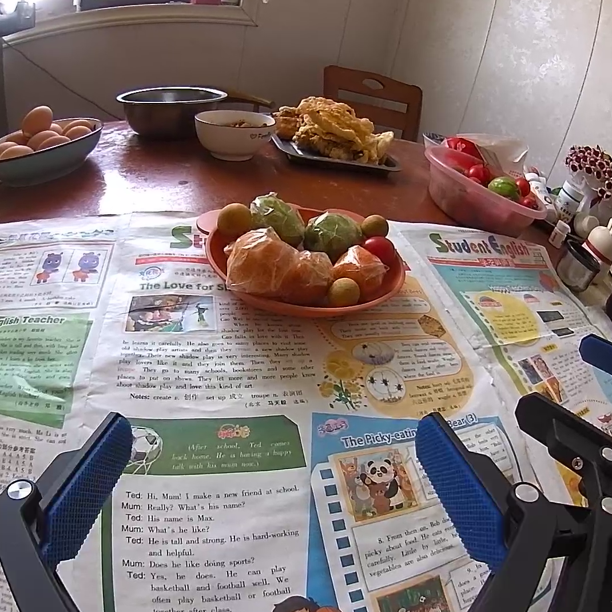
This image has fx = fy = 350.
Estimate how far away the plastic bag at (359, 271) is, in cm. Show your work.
Physical size ≈ 3.6 cm
Edges: (340, 257), (380, 287)
Apparent size = √((380 − 340)² + (287 − 257)²) = 50 px
Depth = focal length × physical size ÷ apparent size = 350 × 3.6 ÷ 50 = 25.2 cm
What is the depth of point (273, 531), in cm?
14.5
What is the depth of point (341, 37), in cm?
103.8
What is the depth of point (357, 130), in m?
0.491
